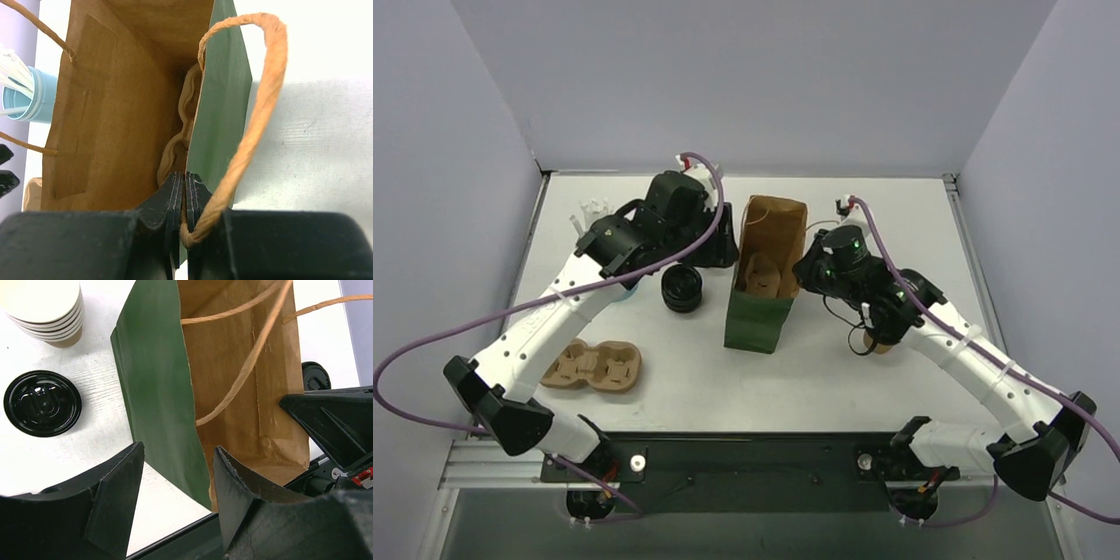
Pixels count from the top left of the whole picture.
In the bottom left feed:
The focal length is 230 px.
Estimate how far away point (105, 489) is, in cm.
8.3
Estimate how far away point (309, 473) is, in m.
0.554
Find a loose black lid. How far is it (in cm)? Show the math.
Location: (42, 402)
Edge pixels: (42, 370), (42, 437)
Apparent size = 437 − 370 = 67 px
Real size ≈ 8.9 cm
Depth = focal length × real size ÷ apparent size = 230 × 8.9 ÷ 67 = 30.6 cm
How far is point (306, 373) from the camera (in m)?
0.407
